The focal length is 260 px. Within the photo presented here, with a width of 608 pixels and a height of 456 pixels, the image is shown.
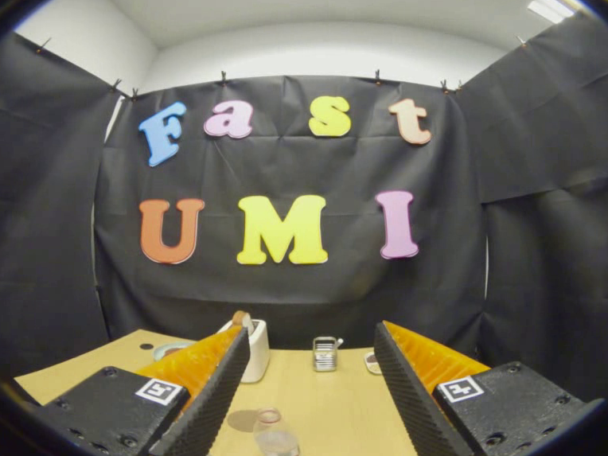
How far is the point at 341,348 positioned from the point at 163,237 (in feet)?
2.996

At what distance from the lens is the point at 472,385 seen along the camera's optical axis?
62 mm

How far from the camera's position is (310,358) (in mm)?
702

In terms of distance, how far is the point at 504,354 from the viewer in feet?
2.311

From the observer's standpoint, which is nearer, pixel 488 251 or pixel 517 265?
pixel 517 265

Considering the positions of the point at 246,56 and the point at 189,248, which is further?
the point at 246,56

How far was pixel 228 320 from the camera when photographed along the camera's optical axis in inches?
37.21

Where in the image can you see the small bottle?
(277, 440)

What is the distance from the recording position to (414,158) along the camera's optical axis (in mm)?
1055

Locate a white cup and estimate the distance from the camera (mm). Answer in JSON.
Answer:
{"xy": [258, 351], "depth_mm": 623}

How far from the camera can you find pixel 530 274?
2.245 feet

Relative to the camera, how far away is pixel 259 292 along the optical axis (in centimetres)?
96.3

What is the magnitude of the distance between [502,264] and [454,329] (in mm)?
377

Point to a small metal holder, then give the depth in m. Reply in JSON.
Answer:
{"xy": [325, 353], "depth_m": 0.675}

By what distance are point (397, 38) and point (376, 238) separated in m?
1.860

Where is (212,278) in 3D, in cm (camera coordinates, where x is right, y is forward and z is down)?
(-36.6, 98.5, 23.4)

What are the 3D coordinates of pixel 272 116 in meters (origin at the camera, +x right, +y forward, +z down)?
(-0.154, 1.149, -0.615)

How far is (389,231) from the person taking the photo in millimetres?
984

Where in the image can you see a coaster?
(372, 363)

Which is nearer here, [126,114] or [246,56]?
[126,114]

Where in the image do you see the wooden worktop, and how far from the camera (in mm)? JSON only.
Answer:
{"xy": [343, 416], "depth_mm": 410}

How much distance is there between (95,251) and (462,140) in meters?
1.943
